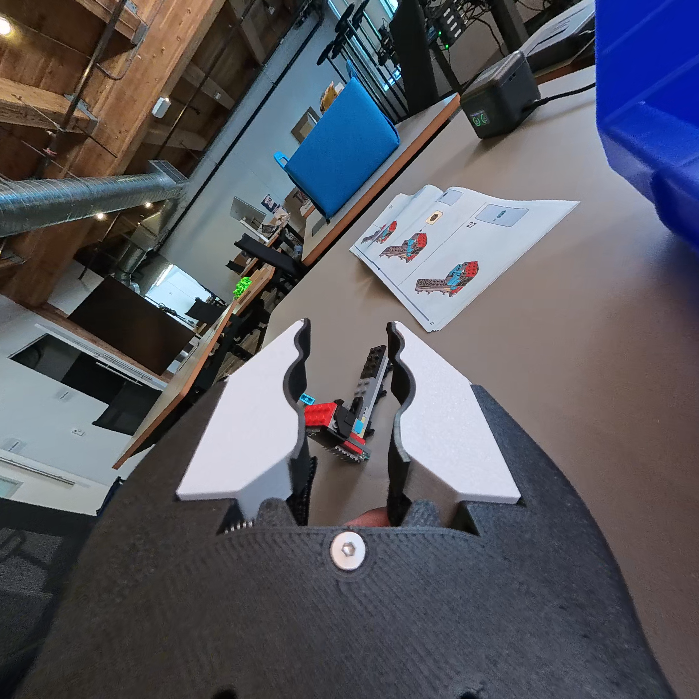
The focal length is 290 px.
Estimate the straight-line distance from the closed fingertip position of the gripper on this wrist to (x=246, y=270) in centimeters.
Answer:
441.1

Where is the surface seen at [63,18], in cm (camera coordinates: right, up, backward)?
(-276.8, 320.6, -284.2)

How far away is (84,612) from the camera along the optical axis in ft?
0.15

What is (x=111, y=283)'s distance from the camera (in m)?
2.19

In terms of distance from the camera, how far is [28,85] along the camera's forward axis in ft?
10.01

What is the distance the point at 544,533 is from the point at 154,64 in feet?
17.79

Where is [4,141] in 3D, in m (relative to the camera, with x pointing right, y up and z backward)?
(-3.634, 2.194, -3.093)

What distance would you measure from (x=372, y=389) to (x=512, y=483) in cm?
16.1

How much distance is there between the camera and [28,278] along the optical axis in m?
4.40

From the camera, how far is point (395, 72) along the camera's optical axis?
15.819ft

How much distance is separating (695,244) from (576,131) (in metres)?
0.22

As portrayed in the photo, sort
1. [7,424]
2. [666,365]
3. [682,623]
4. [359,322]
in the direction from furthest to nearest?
1. [7,424]
2. [359,322]
3. [666,365]
4. [682,623]

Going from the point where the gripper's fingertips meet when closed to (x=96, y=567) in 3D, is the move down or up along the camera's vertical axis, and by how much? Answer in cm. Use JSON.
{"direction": "down", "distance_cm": 5.3}

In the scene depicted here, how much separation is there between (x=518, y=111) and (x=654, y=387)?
36.8 centimetres

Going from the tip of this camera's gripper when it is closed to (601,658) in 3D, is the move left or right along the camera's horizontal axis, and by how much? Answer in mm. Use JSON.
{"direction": "right", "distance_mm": 36}

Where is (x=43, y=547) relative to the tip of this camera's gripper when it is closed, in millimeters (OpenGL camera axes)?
(-792, -528, -607)

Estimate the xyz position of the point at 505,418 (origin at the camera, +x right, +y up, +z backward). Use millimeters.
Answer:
(44, -19, -83)

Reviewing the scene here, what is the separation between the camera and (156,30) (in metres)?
3.36

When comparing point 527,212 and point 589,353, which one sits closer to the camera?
point 589,353

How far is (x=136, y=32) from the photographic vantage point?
3244 mm

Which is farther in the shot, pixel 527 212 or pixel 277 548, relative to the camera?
pixel 527 212

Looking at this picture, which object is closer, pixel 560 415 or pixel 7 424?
pixel 560 415

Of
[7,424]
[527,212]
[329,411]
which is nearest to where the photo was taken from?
[329,411]

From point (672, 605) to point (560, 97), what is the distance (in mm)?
404

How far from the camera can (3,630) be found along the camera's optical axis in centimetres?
60.7

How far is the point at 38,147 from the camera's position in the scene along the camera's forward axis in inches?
136.36

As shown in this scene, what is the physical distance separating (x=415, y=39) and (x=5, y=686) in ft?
5.97
